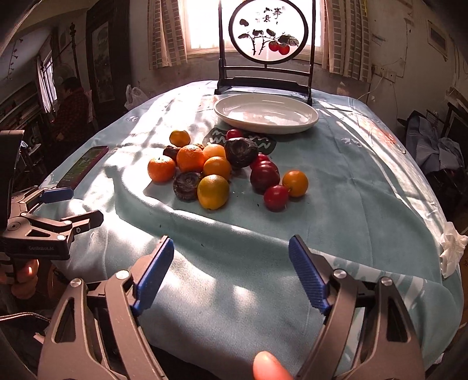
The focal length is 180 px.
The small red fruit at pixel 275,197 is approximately 2.9 centimeters in width.
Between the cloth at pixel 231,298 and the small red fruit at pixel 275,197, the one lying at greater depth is the small red fruit.
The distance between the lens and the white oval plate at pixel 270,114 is 43.5 centimeters.
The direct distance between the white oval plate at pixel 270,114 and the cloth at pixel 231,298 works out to 43.3 centimeters.
